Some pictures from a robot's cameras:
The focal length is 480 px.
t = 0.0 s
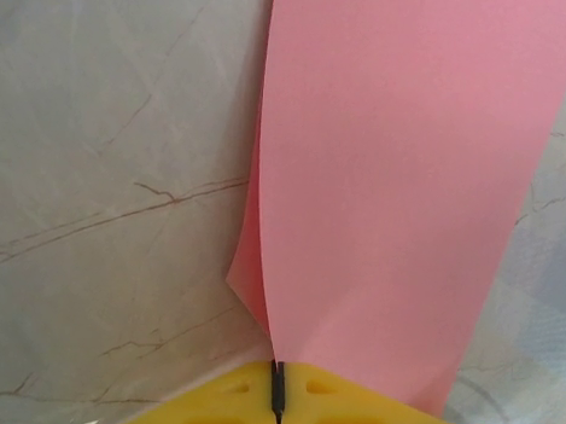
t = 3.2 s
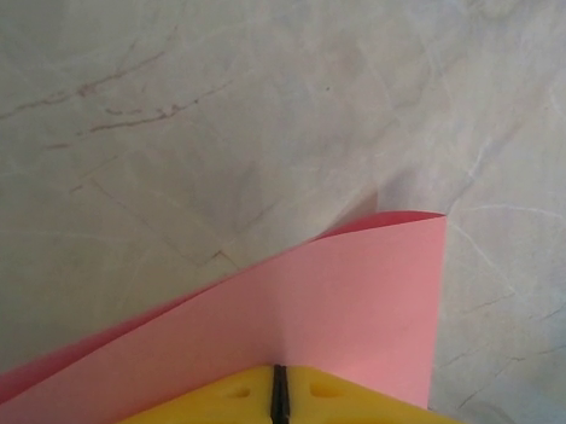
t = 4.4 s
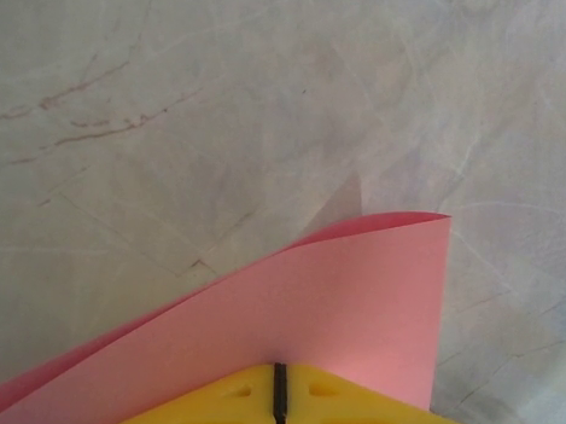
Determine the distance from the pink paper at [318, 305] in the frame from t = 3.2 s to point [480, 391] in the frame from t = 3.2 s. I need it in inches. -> About 4.0 in.
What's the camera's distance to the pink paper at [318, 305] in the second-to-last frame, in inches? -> Depth: 3.6 in.
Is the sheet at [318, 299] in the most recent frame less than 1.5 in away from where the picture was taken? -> nope
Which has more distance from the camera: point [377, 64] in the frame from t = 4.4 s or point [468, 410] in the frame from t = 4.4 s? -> The more distant is point [468, 410] in the frame from t = 4.4 s.
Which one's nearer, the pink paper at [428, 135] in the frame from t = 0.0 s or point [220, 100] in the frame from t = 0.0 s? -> Point [220, 100] in the frame from t = 0.0 s is in front.
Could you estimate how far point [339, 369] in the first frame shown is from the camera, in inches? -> 4.9 in from the camera.
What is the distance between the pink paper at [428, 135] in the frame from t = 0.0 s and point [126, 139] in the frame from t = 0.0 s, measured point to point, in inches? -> Close to 2.8 in.
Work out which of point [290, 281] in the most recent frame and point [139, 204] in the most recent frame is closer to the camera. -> Point [139, 204] in the most recent frame is closer to the camera.
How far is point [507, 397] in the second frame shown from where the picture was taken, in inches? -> I'd say 7.0 in.
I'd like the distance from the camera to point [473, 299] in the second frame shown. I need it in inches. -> 5.1 in, roughly.
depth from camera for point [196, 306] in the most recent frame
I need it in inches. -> It's 2.9 in away.
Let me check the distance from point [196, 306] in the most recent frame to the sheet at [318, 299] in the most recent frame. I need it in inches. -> The distance is about 1.0 in.
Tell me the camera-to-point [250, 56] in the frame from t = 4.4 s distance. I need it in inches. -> Around 2.5 in.
